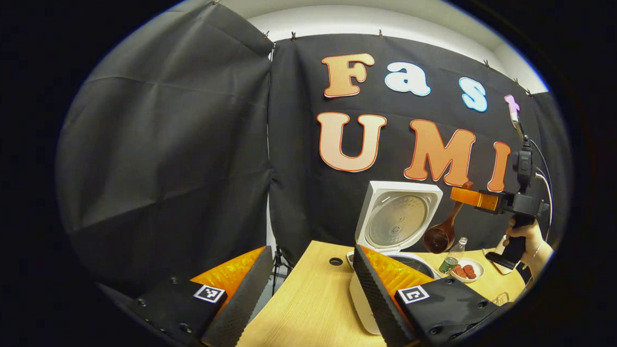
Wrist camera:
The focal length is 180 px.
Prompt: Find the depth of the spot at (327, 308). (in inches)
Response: 14.4 in

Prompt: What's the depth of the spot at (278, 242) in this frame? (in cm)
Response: 104.2 cm

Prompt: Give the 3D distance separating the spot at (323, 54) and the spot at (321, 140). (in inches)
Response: 23.8 in

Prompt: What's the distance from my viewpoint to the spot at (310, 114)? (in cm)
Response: 87.0 cm

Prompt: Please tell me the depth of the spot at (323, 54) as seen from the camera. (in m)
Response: 0.780 m

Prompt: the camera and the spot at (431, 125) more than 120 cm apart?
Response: No

